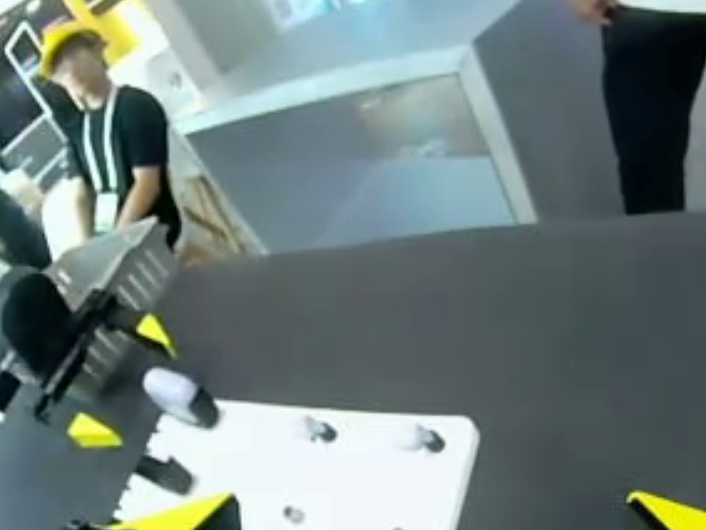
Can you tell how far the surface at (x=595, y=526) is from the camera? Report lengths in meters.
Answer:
Estimated at 0.212m.
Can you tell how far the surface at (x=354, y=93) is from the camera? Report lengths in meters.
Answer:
Estimated at 1.059m.
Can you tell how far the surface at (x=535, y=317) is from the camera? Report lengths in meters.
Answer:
Estimated at 0.331m.
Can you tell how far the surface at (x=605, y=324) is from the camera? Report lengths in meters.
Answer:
Estimated at 0.296m.
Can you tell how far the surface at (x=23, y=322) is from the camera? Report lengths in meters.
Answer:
Estimated at 0.393m.
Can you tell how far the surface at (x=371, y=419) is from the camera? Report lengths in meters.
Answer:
Estimated at 0.331m.
